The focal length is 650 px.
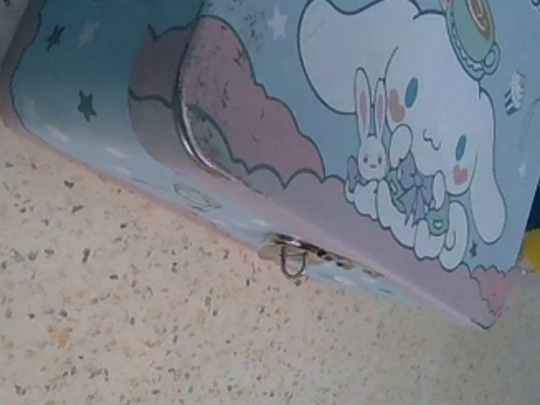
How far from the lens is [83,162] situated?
17.5cm

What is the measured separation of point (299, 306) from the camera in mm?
269

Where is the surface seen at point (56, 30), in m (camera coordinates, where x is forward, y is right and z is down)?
(0.147, -0.049, -0.040)

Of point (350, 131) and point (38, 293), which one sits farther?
point (38, 293)

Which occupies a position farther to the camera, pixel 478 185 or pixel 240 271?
pixel 240 271

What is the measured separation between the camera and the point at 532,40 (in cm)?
22.3

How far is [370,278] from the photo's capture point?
0.20 meters

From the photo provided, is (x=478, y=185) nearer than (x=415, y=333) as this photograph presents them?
Yes

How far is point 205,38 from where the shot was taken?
113 millimetres

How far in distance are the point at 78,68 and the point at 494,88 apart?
13.2cm

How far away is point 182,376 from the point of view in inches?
8.74

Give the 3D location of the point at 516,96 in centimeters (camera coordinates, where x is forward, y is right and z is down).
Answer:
(21.9, 8.2, -3.5)

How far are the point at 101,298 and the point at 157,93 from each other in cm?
9.7

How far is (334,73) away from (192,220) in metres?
0.09

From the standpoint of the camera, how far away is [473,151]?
0.659 feet

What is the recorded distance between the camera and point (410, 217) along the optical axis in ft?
0.58

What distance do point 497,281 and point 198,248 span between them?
0.11 metres

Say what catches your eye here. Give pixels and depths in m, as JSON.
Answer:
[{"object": "small bare metal hasp", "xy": [291, 257], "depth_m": 0.196}, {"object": "tin", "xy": [345, 71], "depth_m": 0.146}]
